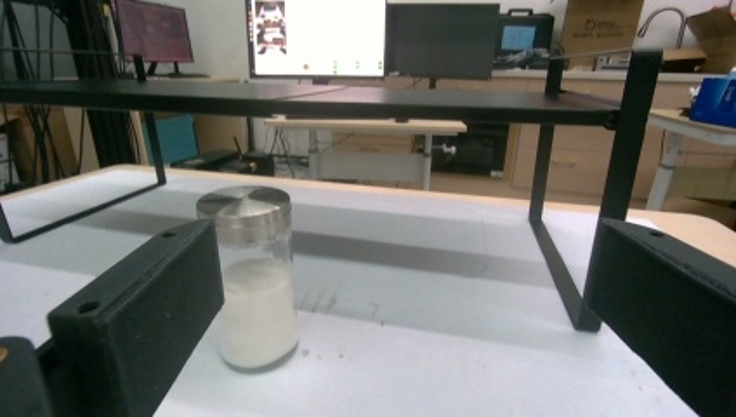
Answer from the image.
- Camera-to-spot at (483, 61) range (meters)? Roughly is fine.
- 2.0 m.
- The spot at (707, 131) and the spot at (485, 54): which one is nearer to the camera?
- The spot at (707, 131).
- Estimate depth: the spot at (360, 46). Measure in meters. Roughly is fine.
- 1.9 m.
- For the spot at (457, 75) and the spot at (570, 221), how much farther from the camera is the first (meters)? Roughly is fine.
- 1.5 m.
